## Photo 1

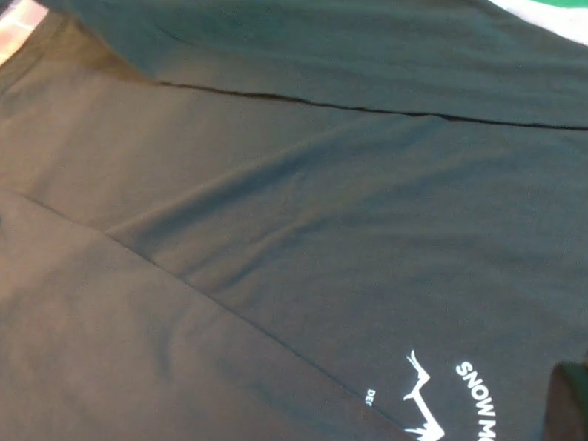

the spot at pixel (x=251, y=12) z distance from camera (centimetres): 65.8
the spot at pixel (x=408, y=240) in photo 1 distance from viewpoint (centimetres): 45.1
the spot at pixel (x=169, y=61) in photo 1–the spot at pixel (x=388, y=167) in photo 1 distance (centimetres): 24.8
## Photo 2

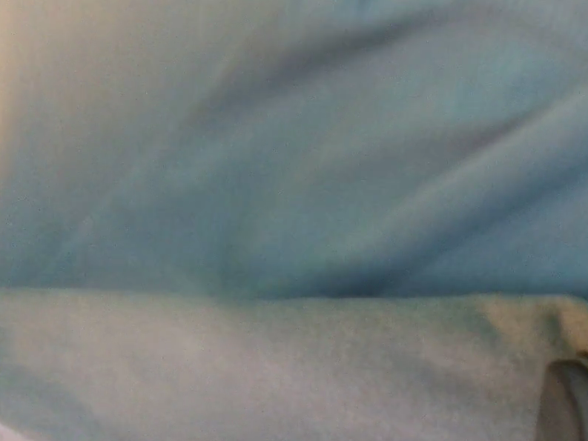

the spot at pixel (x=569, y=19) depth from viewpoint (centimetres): 18.9
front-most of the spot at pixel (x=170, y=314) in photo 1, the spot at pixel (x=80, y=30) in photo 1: spot at pixel (x=170, y=314) in photo 1
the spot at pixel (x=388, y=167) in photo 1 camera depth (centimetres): 49.7
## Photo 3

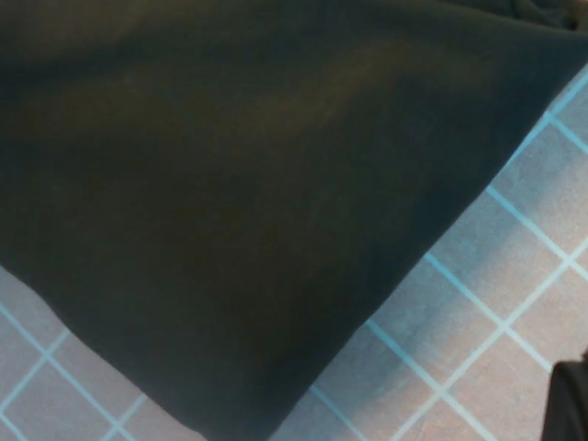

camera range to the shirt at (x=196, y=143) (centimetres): 30.0
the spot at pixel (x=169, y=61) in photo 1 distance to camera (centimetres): 62.9
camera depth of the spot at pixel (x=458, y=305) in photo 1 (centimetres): 41.3
